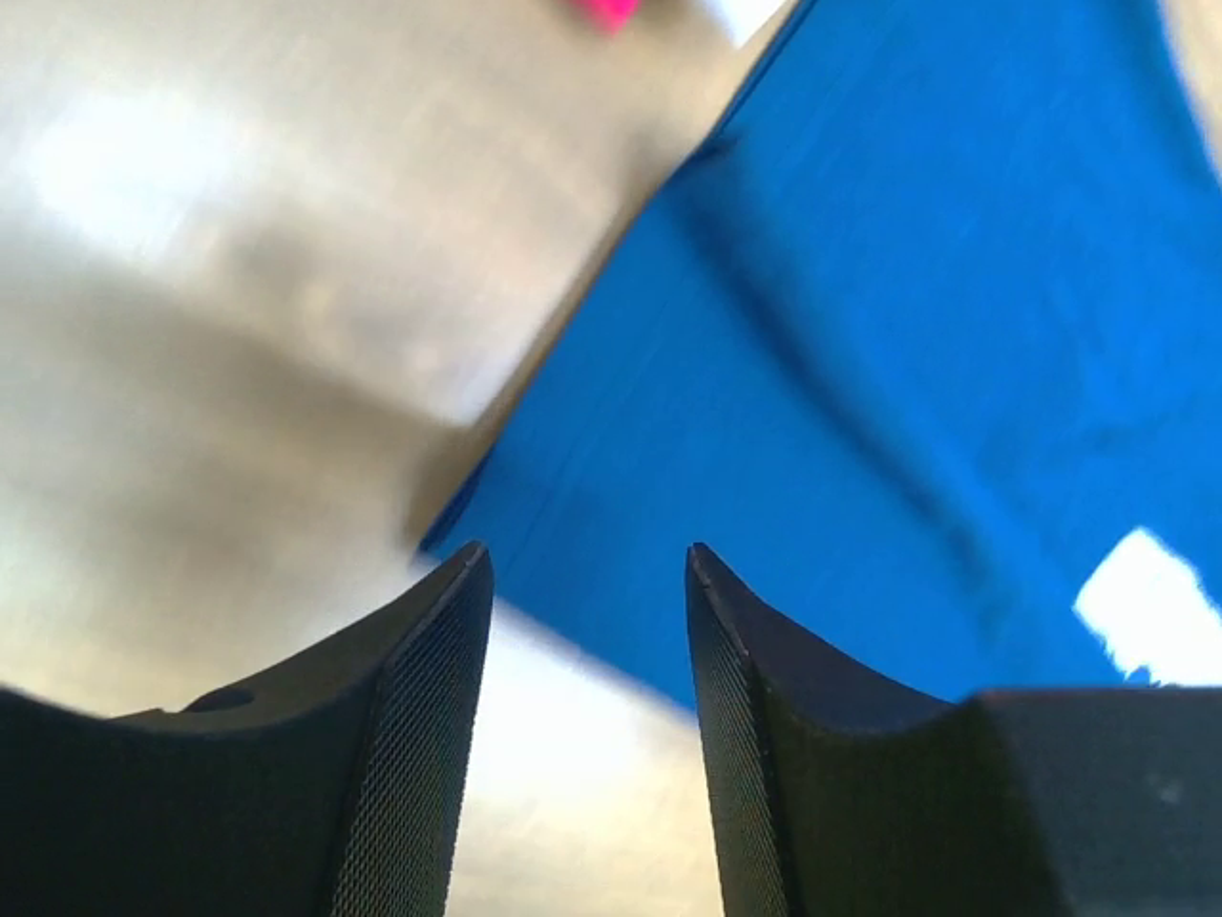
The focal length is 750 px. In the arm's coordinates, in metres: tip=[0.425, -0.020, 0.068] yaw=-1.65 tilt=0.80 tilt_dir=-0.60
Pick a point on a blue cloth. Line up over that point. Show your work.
Blue cloth: pixel (892, 358)
Spot straight below the gripper: (498, 503)
Error right in the image ≈ 0.136 m
Error up in the image ≈ 0.034 m
Image right, in the arm's axes = (cos(yaw), sin(yaw)) = (cos(-1.65), sin(-1.65)) = (-0.079, -0.997)
Image up, in the arm's axes = (-sin(yaw), cos(yaw)) = (0.997, -0.079)
Move = error right · image right + error up · image up = 0.136 · (-0.079, -0.997) + 0.034 · (0.997, -0.079) = (0.023, -0.138) m
New position = tip + move = (0.425, -0.020) + (0.023, -0.138) = (0.448, -0.158) m
Distance to move = √(0.023² + (-0.138)²) = 0.140 m
Lined up before moving (within 0.02 m)? 0.140 ≥ 0.02, so no
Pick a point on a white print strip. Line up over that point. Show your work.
White print strip: pixel (1142, 602)
Spot straight below the gripper: (498, 503)
Error right in the image ≈ 0.311 m
Error up in the image ≈ -0.085 m
Image right, in the arm's axes = (cos(yaw), sin(yaw)) = (cos(-1.65), sin(-1.65)) = (-0.079, -0.997)
Image up, in the arm's axes = (-sin(yaw), cos(yaw)) = (0.997, -0.079)
Move = error right · image right + error up · image up = 0.311 · (-0.079, -0.997) + (-0.085) · (0.997, -0.079) = (-0.109, -0.303) m
New position = tip + move = (0.425, -0.020) + (-0.109, -0.303) = (0.316, -0.323) m
Distance to move = √((-0.109)² + (-0.303)²) = 0.322 m
Lined up before moving (within 0.02 m)? 0.322 ≥ 0.02, so no
